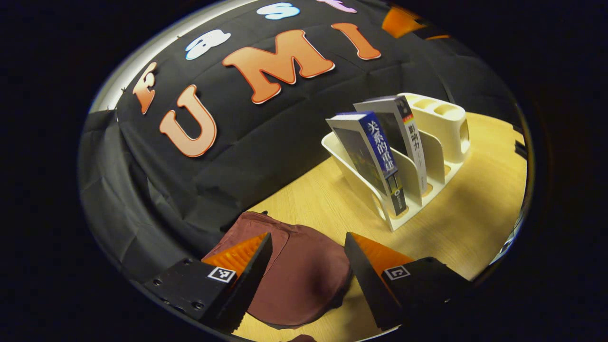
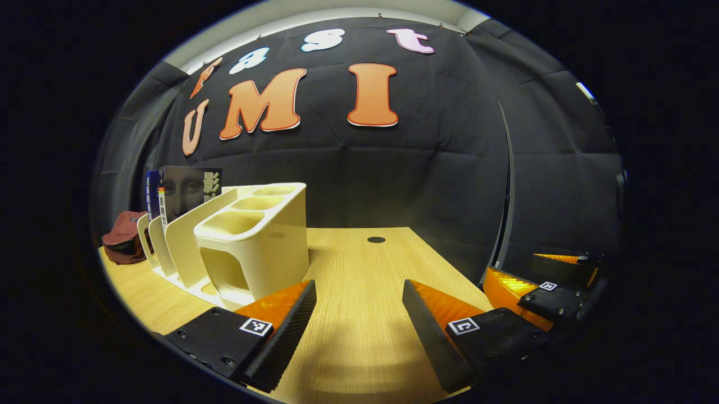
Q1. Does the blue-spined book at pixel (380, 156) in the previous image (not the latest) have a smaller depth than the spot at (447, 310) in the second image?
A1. No.

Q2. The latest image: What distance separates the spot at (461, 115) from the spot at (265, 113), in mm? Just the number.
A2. 587

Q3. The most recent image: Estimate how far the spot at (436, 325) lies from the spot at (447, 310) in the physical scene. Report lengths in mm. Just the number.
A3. 17

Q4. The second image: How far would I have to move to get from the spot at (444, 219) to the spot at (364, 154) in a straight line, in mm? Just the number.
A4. 330

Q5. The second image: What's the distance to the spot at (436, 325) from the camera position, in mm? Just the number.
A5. 66

